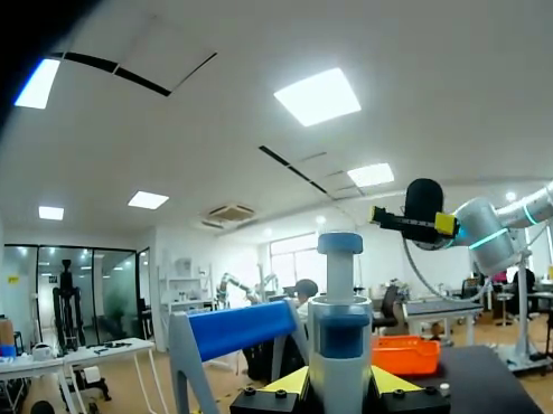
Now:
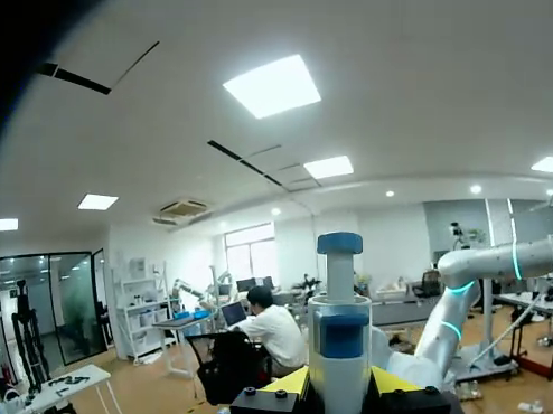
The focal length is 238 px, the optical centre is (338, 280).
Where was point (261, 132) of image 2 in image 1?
[307, 139]
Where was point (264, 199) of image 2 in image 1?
[310, 207]
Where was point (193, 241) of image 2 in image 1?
[238, 246]
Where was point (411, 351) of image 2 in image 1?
[450, 347]
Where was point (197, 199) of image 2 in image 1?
[245, 204]
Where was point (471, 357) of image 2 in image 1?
[508, 354]
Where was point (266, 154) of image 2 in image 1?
[313, 161]
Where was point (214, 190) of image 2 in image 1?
[262, 196]
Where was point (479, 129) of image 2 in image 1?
[506, 132]
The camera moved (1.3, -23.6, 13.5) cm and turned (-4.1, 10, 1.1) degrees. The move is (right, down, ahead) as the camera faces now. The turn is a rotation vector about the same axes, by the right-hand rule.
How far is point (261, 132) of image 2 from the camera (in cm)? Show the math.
In image 1: (307, 139)
Lens distortion: too large to triangulate
Depth by eye ~ 192.8 cm
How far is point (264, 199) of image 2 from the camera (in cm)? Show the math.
In image 1: (310, 207)
Lens distortion: too large to triangulate
Depth by eye ~ 400.6 cm
